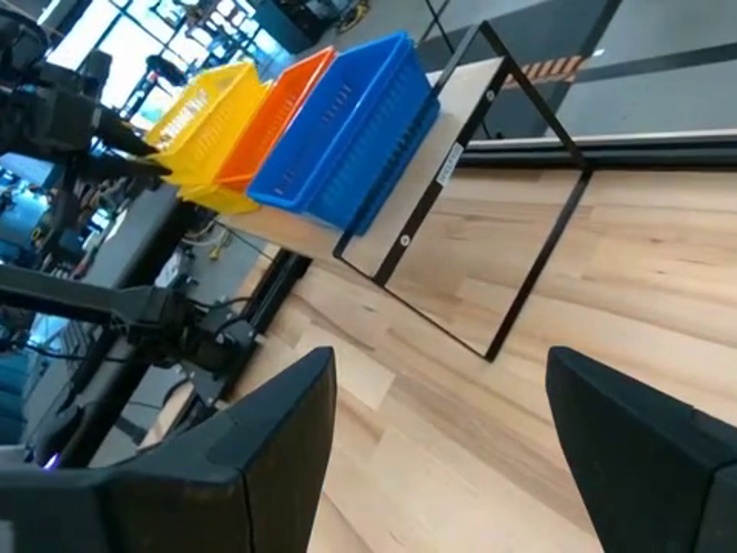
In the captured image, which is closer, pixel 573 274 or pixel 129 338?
pixel 573 274

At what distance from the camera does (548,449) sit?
1.142 ft

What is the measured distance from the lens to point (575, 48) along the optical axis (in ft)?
6.36

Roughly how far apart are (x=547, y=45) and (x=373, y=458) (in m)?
2.13

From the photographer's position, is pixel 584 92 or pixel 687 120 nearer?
pixel 687 120

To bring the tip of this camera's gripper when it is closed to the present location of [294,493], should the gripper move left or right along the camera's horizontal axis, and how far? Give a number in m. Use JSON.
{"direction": "left", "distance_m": 0.029}

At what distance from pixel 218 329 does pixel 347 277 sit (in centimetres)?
22.3

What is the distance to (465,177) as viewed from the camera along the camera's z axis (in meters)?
0.59

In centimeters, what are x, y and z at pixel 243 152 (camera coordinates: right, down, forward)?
(-13.3, -13.3, 54.7)

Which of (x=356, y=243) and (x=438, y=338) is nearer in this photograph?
(x=356, y=243)

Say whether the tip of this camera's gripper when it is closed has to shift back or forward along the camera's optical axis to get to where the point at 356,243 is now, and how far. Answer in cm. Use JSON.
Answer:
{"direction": "forward", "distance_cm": 24.2}

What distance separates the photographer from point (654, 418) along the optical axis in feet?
0.23

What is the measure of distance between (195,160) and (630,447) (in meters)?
0.57

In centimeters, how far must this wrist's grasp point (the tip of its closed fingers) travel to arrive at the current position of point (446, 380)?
35.5

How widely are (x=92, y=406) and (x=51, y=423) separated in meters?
0.12

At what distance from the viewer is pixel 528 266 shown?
1.466 ft

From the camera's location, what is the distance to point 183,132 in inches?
24.20

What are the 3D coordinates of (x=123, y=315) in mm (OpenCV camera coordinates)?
(-311, 50, 656)

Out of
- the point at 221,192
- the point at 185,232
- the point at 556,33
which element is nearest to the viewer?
the point at 221,192

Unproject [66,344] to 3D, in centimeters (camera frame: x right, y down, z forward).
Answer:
(-71.3, 16.3, 122.3)

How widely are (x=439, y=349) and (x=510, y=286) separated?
9.0 cm

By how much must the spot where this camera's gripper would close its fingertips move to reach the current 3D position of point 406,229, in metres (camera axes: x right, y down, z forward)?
(0.009, -0.052, 0.245)

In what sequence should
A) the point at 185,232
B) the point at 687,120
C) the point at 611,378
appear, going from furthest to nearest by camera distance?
the point at 687,120 → the point at 185,232 → the point at 611,378

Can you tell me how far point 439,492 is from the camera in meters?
0.40

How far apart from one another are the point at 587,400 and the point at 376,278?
26.4 cm

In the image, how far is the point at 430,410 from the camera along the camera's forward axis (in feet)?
1.47

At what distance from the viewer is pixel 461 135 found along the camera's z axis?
36.6 cm
